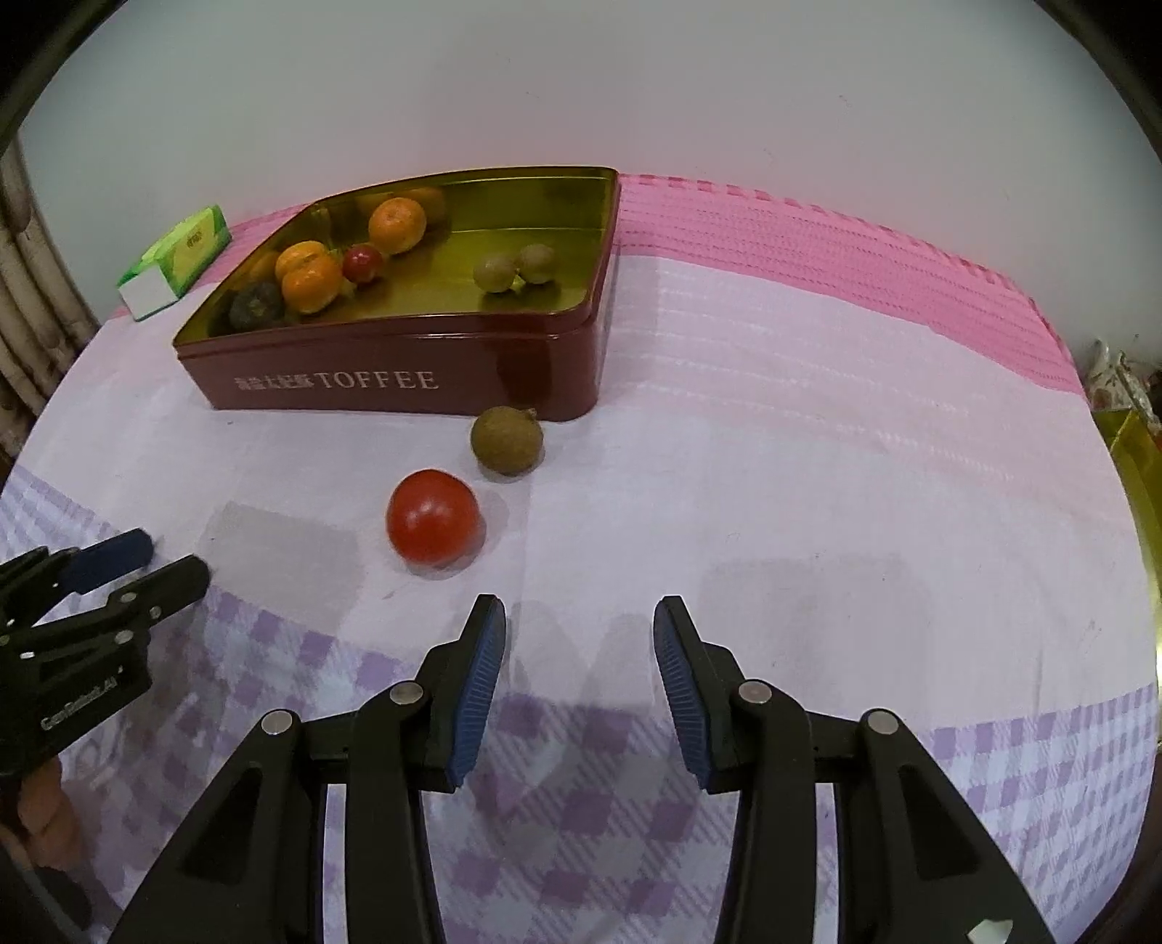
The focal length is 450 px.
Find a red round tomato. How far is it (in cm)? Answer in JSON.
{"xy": [433, 513], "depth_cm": 13.1}
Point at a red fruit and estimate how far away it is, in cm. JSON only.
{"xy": [361, 260], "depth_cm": 23.1}
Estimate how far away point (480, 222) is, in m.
0.27
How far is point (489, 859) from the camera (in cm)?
9.6
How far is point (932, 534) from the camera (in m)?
0.15
